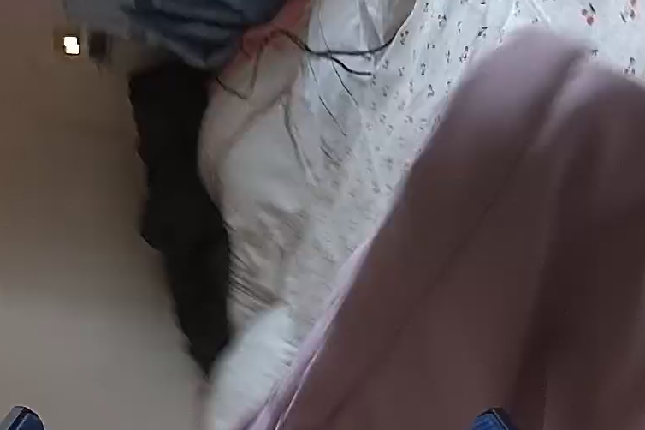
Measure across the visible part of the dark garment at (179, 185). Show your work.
Physical span ~ 69.0 cm
Edges: (166, 63), (198, 364)
Span in pixels = sqrt((198 - 166)**2 + (364 - 63)**2) = 303 px
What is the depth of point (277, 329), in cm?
87.2
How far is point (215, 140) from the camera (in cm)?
102.4
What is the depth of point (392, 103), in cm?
62.0
